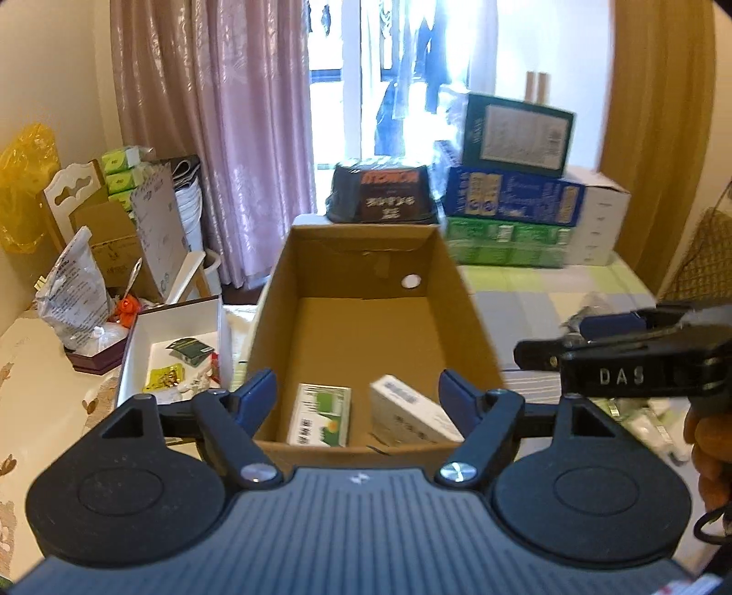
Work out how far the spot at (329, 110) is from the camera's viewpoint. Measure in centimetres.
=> 157cm
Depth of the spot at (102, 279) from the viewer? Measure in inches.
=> 32in
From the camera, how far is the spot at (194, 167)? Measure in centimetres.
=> 131cm
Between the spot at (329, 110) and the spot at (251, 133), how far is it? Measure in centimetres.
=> 42cm
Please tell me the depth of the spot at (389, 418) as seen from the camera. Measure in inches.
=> 13in
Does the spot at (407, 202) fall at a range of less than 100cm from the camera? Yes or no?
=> Yes
